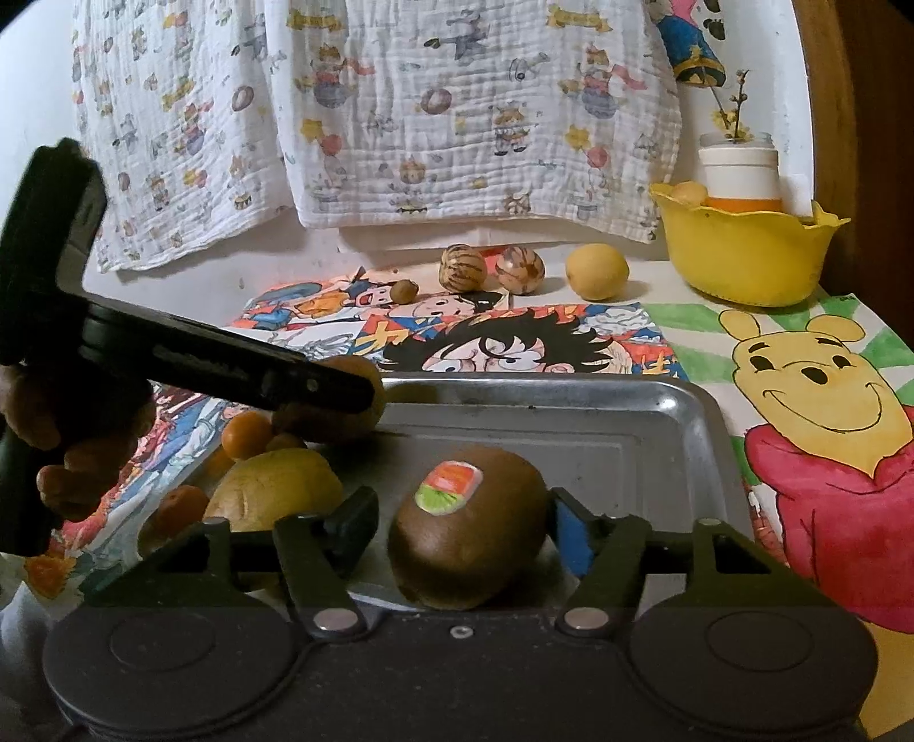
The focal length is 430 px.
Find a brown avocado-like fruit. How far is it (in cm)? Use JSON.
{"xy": [452, 560], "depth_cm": 10.8}
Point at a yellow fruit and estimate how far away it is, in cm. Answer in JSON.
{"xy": [594, 269], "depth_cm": 37.0}
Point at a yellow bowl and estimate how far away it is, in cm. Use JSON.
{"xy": [757, 258], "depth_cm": 28.4}
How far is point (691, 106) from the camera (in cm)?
36.1
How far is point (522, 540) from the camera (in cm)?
11.6
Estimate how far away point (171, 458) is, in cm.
26.9
